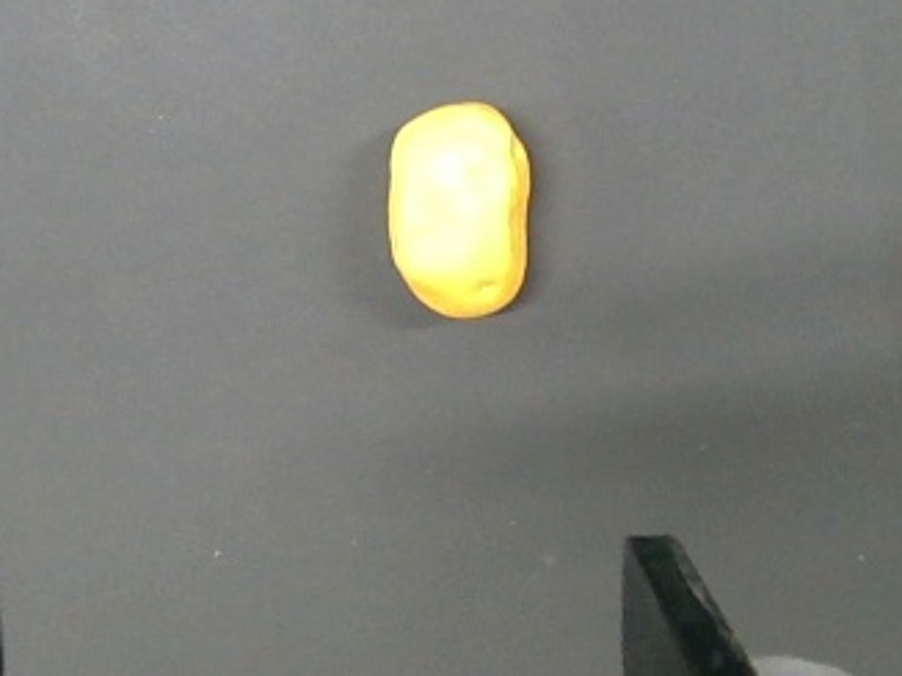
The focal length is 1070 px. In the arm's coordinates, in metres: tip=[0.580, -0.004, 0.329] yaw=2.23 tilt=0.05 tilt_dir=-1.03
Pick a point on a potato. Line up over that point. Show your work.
Potato: at (462, 166)
Going straight down, the gripper lands at: (393, 279)
Offset right in the image: about 0.032 m
Offset up in the image: about 0.054 m
Image right, in the arm's axes = (cos(yaw), sin(yaw)) = (cos(2.23), sin(2.23)) = (-0.612, 0.790)
Image up, in the arm's axes = (-sin(yaw), cos(yaw)) = (-0.790, -0.612)
Move = offset right * image right + offset up * image up = 0.032 * (-0.612, 0.790) + 0.054 * (-0.790, -0.612) = (-0.062, -0.008) m
Target = tip + move = (0.580, -0.004) + (-0.062, -0.008) = (0.518, -0.012) m
Length of the move = sqrt((-0.062)^2 + (-0.008)^2) = 0.063 m
Already lined up (within 0.02 m)? 0.063 >= 0.02, so no
